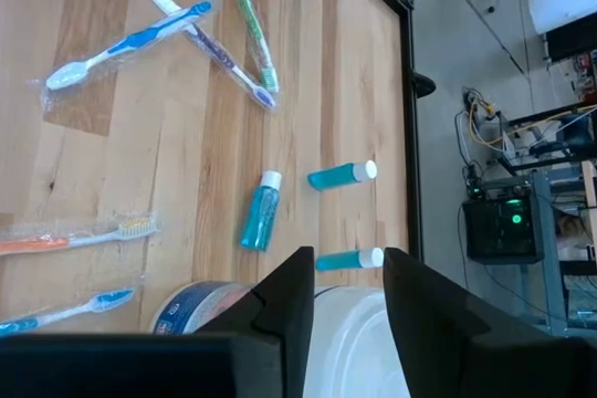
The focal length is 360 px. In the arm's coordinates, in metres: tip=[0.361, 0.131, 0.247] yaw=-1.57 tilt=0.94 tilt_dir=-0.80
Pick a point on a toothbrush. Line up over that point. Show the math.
Toothbrush: at (110, 300)
Where the gripper would land: (102, 277)
Error right in the image ≈ 0.006 m
Error up in the image ≈ -0.017 m
Image right, in the arm's axes = (cos(yaw), sin(yaw)) = (cos(-1.57), sin(-1.57)) = (0.001, -1.000)
Image up, in the arm's axes = (-sin(yaw), cos(yaw)) = (1.000, 0.001)
Move = error right * image right + error up * image up = 0.006 * (0.001, -1.000) + (-0.017) * (1.000, 0.001) = (-0.017, -0.006) m
New position = tip + move = (0.361, 0.131) + (-0.017, -0.006) = (0.344, 0.125) m
Length of the move = sqrt((-0.017)^2 + (-0.006)^2) = 0.018 m
Already lined up (within 0.02 m)? 0.018 < 0.02, so yes
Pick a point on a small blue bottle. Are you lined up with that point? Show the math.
Small blue bottle: at (266, 195)
Where the gripper would land: (102, 277)
Error right in the image ≈ 0.148 m
Error up in the image ≈ 0.094 m
Image right, in the arm's axes = (cos(yaw), sin(yaw)) = (cos(-1.57), sin(-1.57)) = (0.001, -1.000)
Image up, in the arm's axes = (-sin(yaw), cos(yaw)) = (1.000, 0.001)
Move = error right * image right + error up * image up = 0.148 * (0.001, -1.000) + 0.094 * (1.000, 0.001) = (0.094, -0.148) m
New position = tip + move = (0.361, 0.131) + (0.094, -0.148) = (0.455, -0.017) m
Length of the move = sqrt(0.094^2 + (-0.148)^2) = 0.175 m
Lined up (within 0.02 m)? 0.175 >= 0.02, so no
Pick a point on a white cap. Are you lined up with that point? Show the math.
White cap: at (365, 169)
Where the gripper would land: (102, 277)
Error right in the image ≈ 0.239 m
Error up in the image ≈ 0.129 m
Image right, in the arm's axes = (cos(yaw), sin(yaw)) = (cos(-1.57), sin(-1.57)) = (0.001, -1.000)
Image up, in the arm's axes = (-sin(yaw), cos(yaw)) = (1.000, 0.001)
Move = error right * image right + error up * image up = 0.239 * (0.001, -1.000) + 0.129 * (1.000, 0.001) = (0.129, -0.239) m
New position = tip + move = (0.361, 0.131) + (0.129, -0.239) = (0.490, -0.108) m
Length of the move = sqrt(0.129^2 + (-0.239)^2) = 0.272 m
Lined up (within 0.02 m)? 0.272 >= 0.02, so no
